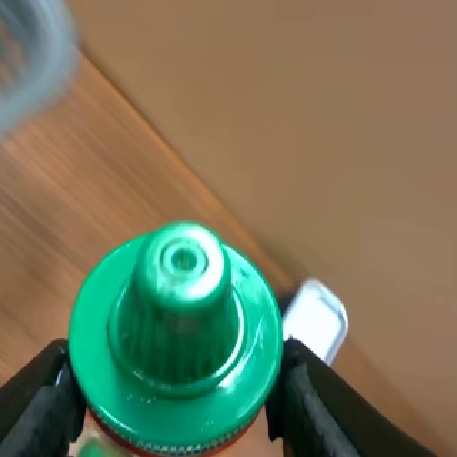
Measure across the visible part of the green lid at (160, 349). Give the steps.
Physical size ≈ 4.1 cm
Endpoints: (82, 389), (272, 294)
Apparent size = √((272 - 82)² + (389 - 294)²) = 212 px
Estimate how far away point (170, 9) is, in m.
0.551
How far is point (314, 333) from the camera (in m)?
0.625
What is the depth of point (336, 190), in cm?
59.8
